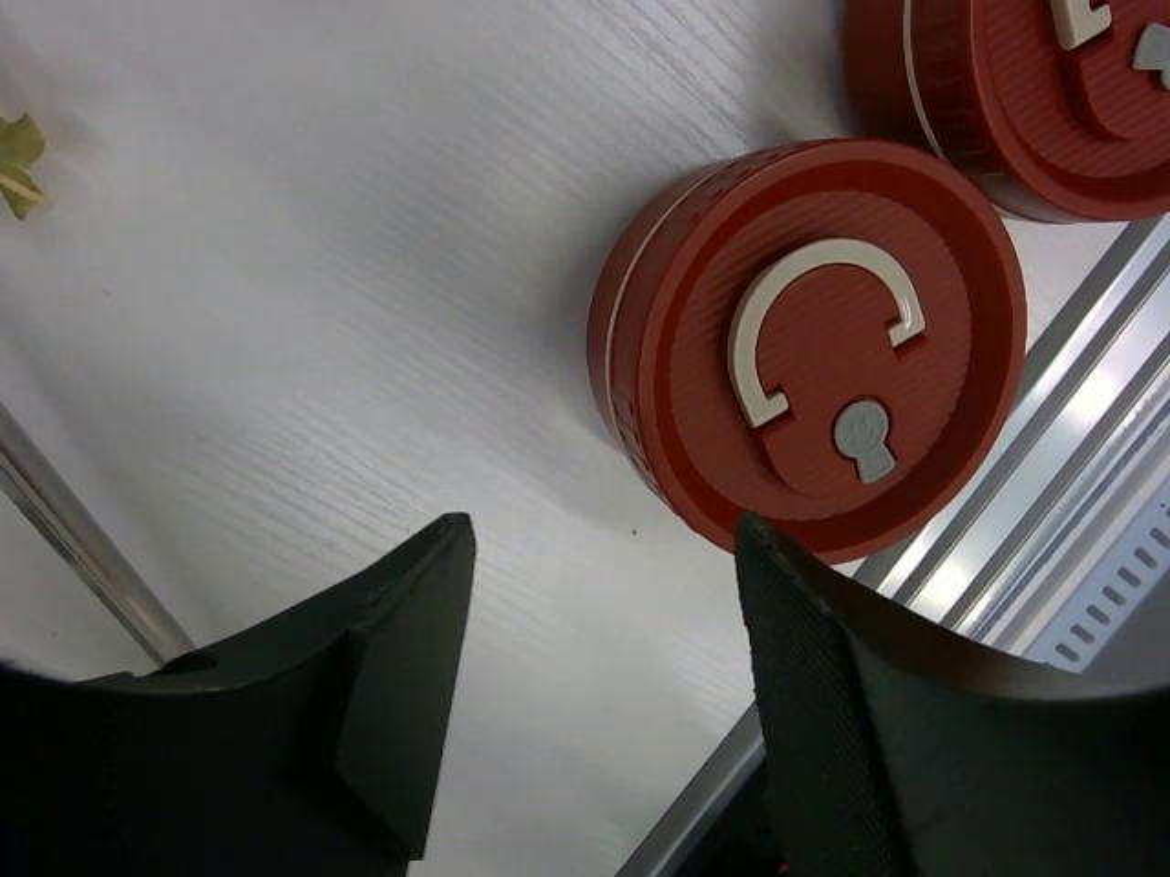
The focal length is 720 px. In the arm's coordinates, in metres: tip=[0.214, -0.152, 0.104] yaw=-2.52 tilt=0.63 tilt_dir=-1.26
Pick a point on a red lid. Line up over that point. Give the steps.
Red lid: pixel (810, 315)
Spot straight below the gripper: (540, 423)
Offset right in the image ≈ 0.063 m
Offset up in the image ≈ 0.040 m
Image right, in the arm's axes = (cos(yaw), sin(yaw)) = (cos(-2.52), sin(-2.52)) = (-0.813, -0.582)
Image up, in the arm's axes = (-sin(yaw), cos(yaw)) = (0.582, -0.813)
Move = offset right × image right + offset up × image up = 0.063 × (-0.813, -0.582) + 0.040 × (0.582, -0.813) = (-0.028, -0.069) m
New position = tip + move = (0.214, -0.152) + (-0.028, -0.069) = (0.186, -0.221) m
Distance to move = √((-0.028)² + (-0.069)²) = 0.074 m
Already lined up (within 0.02 m)? 0.074 ≥ 0.02, so no
